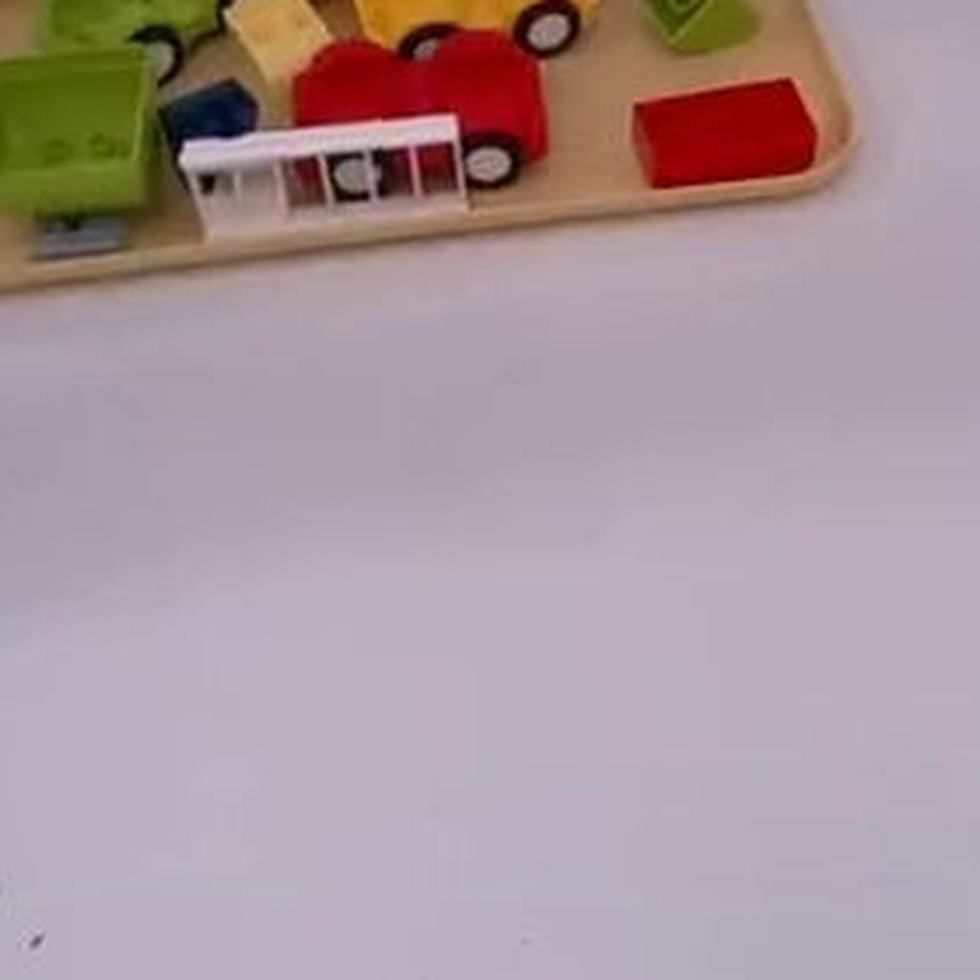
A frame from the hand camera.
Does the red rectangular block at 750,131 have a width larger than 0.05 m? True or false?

false

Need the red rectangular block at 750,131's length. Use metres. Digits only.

0.065

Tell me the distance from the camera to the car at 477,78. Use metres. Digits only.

0.522

